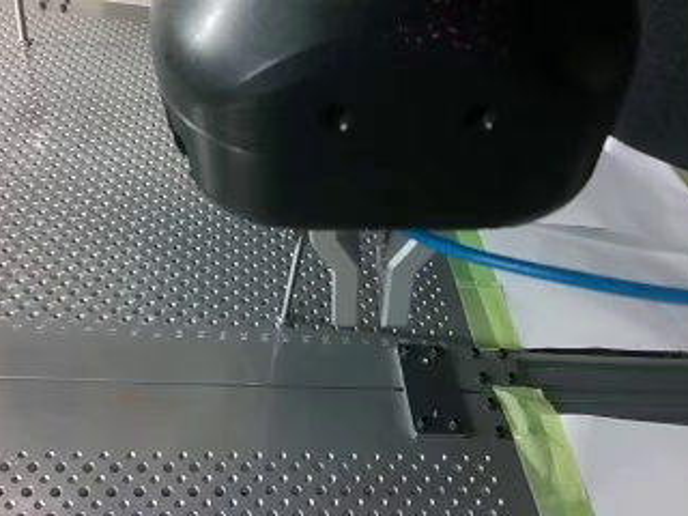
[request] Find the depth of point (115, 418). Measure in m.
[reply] Approximately 0.527m.
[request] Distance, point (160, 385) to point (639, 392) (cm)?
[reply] It comes to 47.9cm.
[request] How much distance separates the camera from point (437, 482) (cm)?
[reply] 54.6cm or so.
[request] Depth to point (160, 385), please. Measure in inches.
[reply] Looks like 21.9in.
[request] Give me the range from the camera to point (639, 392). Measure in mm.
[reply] Depth: 680mm.
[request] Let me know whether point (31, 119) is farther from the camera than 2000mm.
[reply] No
